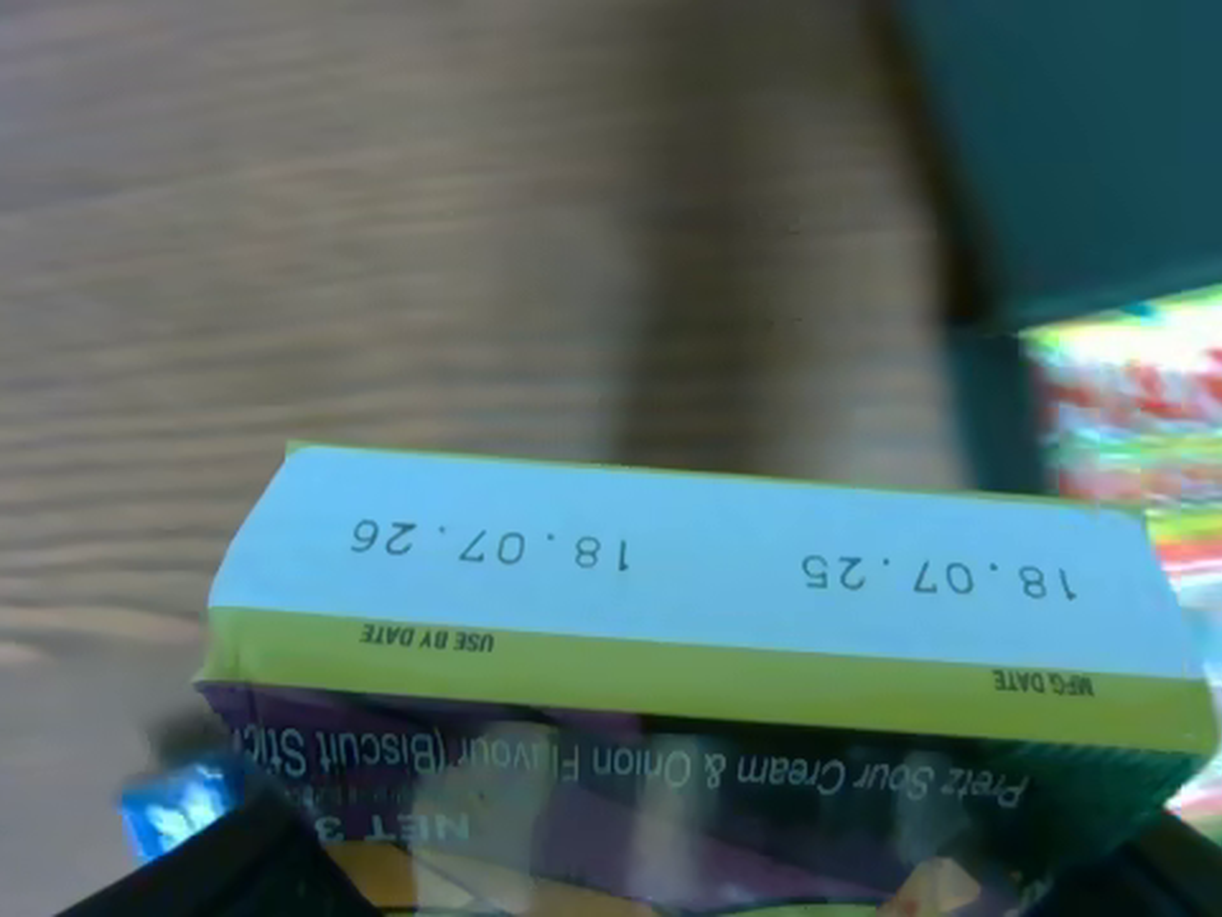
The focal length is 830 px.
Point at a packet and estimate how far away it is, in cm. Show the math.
Position in the image: (609, 689)
Edge pixels: (205, 667), (1218, 742)
Apparent size = √((1218 - 205)² + (742 - 667)²) = 1016 px
Physical size ≈ 6.7 cm
Depth = focal length · physical size / apparent size = 830 · 6.7 / 1016 = 5.5 cm
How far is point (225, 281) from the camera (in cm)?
25.5
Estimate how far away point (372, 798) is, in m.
0.06
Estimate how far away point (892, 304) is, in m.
0.24
